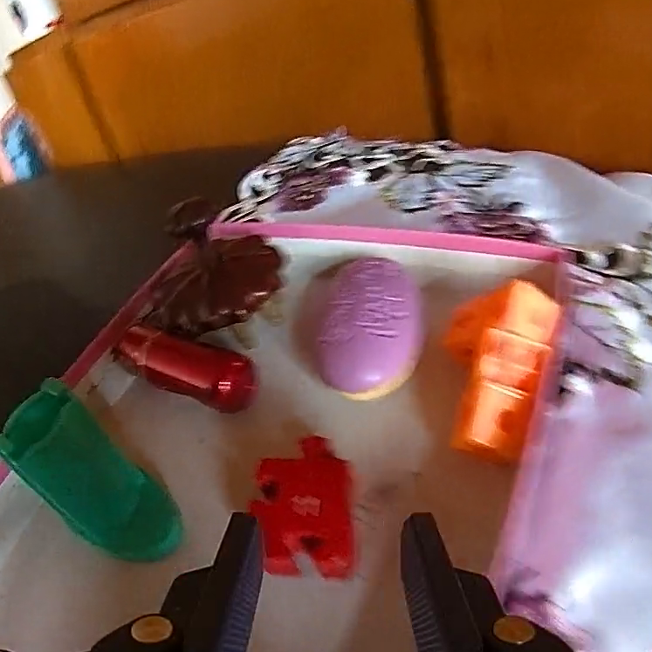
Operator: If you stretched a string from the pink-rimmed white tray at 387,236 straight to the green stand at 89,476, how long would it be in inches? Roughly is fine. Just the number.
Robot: 6
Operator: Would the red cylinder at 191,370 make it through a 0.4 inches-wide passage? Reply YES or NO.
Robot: NO
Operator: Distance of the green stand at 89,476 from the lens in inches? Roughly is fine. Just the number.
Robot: 7
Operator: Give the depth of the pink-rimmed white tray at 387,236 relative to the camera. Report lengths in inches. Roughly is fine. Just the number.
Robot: 9
